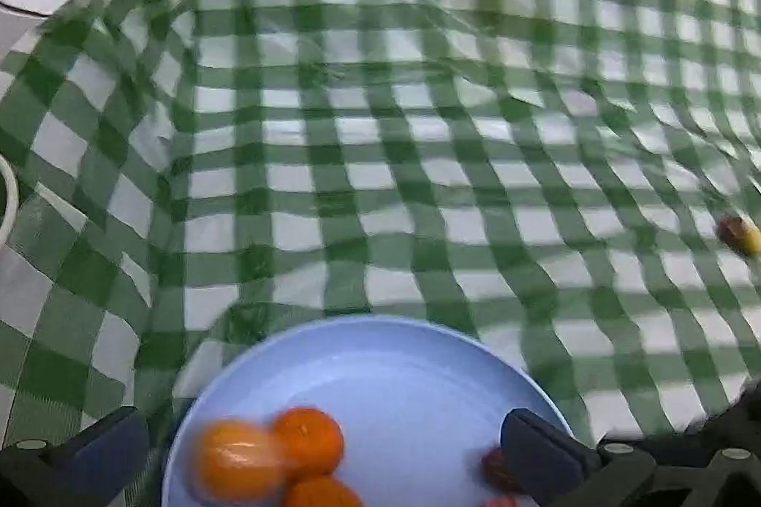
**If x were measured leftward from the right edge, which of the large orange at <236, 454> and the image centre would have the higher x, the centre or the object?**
The object.

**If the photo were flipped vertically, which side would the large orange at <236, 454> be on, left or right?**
Left.

